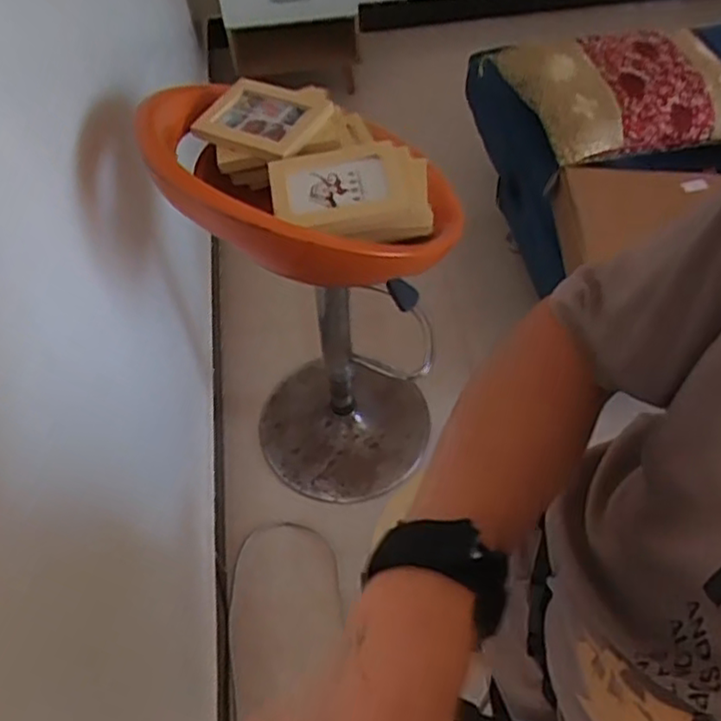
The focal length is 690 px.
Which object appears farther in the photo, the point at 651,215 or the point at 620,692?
the point at 651,215

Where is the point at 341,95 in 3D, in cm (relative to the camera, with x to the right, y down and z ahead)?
(-7.0, -99.2, 256.9)

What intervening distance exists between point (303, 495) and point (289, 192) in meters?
0.806

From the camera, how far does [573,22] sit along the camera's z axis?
2396 mm

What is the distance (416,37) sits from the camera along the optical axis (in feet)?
8.155

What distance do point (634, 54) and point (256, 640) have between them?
4.659ft

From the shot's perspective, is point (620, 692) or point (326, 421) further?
point (326, 421)

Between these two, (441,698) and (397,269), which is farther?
(397,269)

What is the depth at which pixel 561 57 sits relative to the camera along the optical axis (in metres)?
1.390

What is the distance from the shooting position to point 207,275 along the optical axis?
1.525 m

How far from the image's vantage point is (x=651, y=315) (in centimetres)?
30.5

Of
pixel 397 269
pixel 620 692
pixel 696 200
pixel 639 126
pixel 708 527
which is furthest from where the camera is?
pixel 639 126

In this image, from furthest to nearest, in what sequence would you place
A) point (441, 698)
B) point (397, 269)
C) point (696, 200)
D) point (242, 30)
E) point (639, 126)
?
point (242, 30)
point (639, 126)
point (696, 200)
point (397, 269)
point (441, 698)

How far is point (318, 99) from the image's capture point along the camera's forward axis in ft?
3.127

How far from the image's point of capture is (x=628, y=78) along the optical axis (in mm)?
1393

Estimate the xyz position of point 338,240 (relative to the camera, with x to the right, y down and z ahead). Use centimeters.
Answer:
(-2.5, -13.7, 78.4)

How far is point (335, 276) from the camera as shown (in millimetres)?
880

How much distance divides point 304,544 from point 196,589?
0.391m

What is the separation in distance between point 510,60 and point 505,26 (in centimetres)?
95.0

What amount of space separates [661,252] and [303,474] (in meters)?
1.250

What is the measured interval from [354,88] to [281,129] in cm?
169.8

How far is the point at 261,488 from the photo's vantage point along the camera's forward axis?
4.785 feet

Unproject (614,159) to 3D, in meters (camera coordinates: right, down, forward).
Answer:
(0.521, -0.413, 1.409)
